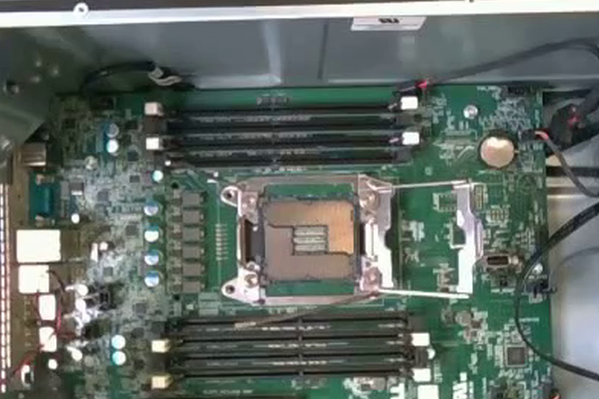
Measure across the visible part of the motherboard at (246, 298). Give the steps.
Real span ≈ 27.2 cm
Endpoints: (59, 315), (516, 274)
Span in pixels = √((516 − 59)² + (315 − 274)²) = 459 px
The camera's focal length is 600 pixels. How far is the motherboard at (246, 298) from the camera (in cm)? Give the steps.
Depth = focal length × real span / span in pixels = 600 × 27.2 / 459 = 35.6 cm
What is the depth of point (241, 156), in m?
0.359
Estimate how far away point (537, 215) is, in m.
0.358
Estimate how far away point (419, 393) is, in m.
0.354
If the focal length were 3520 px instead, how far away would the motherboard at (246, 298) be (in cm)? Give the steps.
Depth = focal length × real span / span in pixels = 3520 × 27.2 / 459 = 208.6 cm
